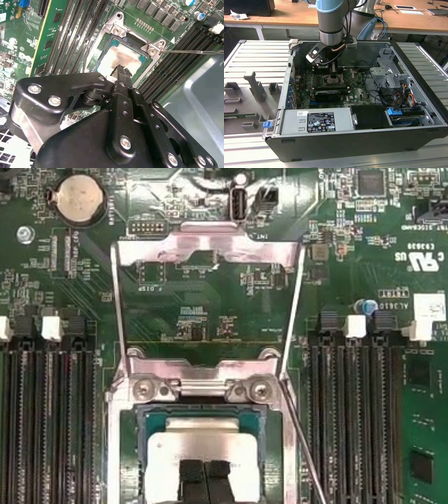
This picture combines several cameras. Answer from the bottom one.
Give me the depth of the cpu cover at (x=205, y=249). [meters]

0.181m

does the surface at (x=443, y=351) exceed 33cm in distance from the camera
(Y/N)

N

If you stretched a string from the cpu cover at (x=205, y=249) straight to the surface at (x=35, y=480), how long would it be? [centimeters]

11.5cm

